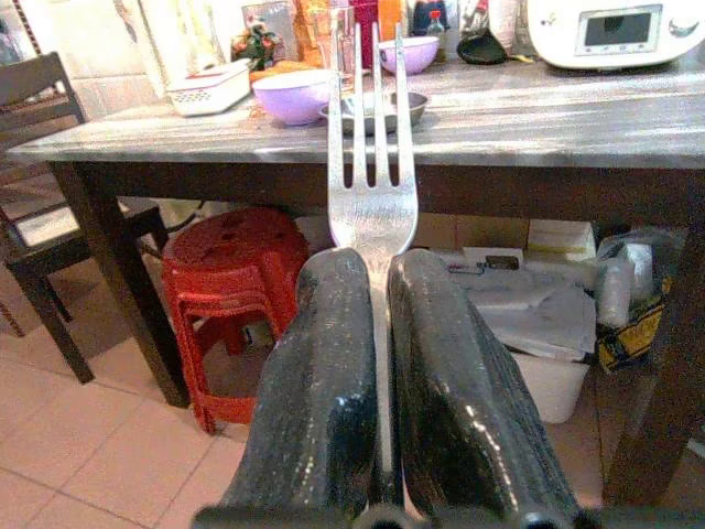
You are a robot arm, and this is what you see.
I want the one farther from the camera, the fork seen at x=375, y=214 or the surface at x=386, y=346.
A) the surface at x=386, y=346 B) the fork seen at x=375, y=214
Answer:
B)
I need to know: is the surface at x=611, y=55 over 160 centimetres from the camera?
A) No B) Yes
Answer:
A)
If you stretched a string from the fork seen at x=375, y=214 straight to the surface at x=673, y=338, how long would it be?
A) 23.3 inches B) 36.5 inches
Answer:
A)
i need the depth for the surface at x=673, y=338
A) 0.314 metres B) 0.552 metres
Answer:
B)
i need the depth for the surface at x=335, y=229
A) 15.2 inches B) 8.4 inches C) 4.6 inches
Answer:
C)
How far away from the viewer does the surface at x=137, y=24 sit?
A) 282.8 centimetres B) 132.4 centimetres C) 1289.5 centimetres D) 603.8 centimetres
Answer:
B)
